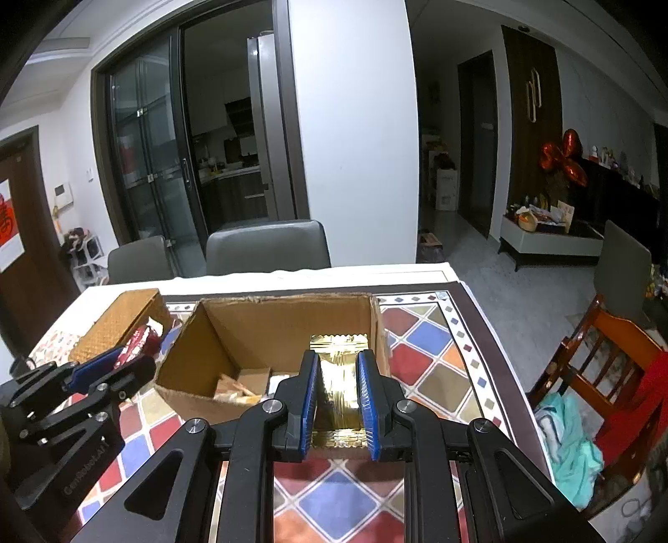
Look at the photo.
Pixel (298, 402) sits 8.2 centimetres from the camera.
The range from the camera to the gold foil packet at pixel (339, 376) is 11.4 centimetres.
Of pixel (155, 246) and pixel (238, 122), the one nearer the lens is pixel (155, 246).
